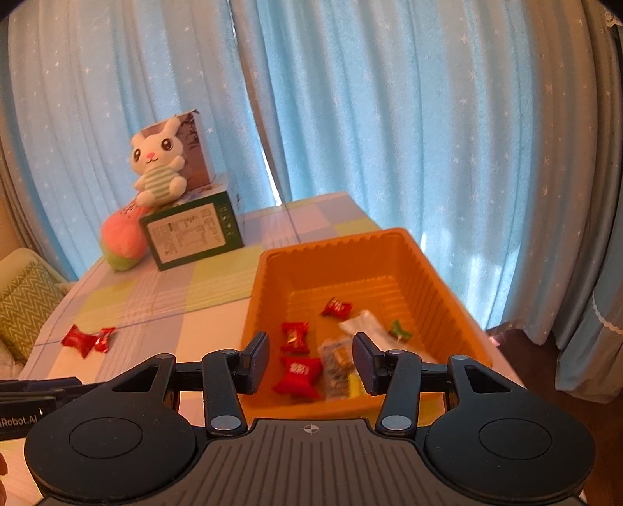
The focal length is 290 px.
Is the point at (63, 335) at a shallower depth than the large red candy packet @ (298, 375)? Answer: no
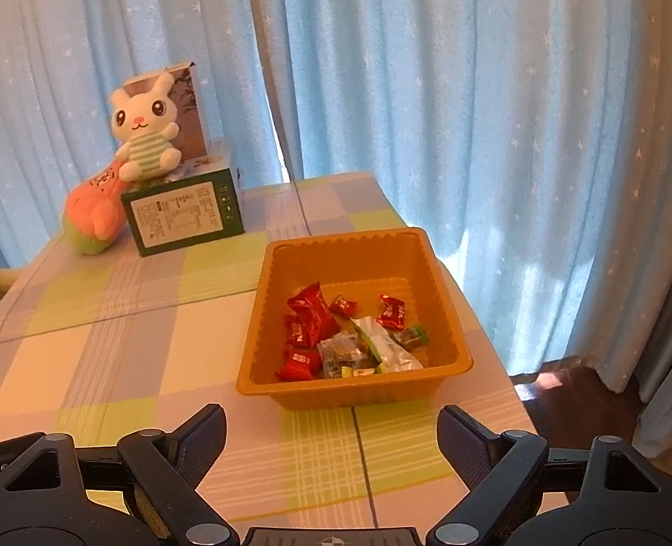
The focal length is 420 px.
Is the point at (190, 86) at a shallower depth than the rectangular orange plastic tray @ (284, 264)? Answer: no
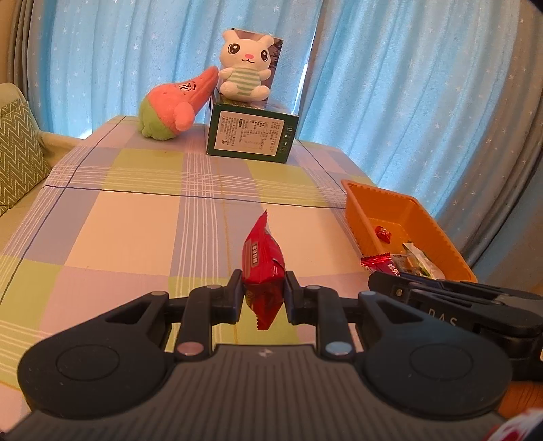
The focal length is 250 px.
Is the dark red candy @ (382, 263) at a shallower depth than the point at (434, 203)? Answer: yes
